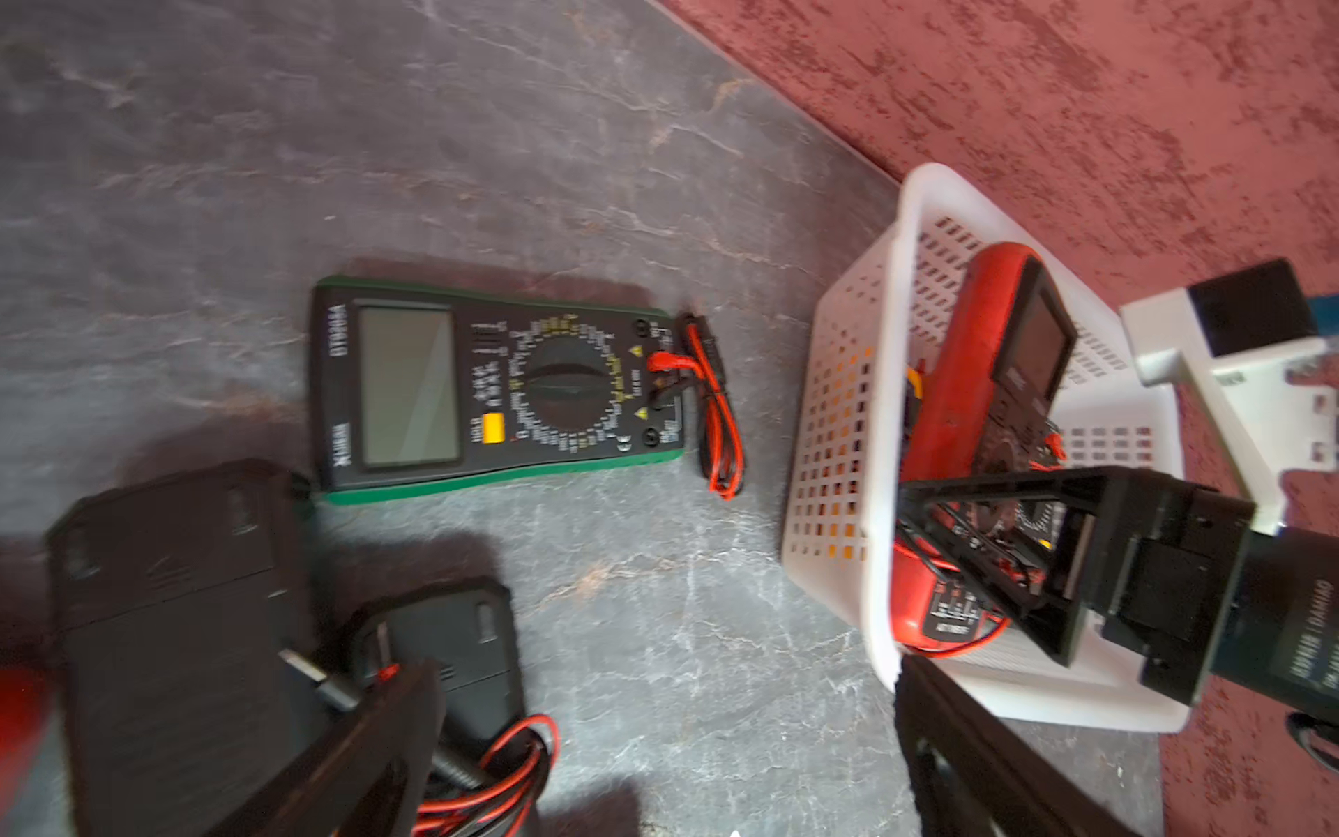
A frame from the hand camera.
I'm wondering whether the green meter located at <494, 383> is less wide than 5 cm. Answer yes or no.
no
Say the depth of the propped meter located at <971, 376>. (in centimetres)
22.2
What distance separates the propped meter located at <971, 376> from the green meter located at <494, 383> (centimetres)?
22.2
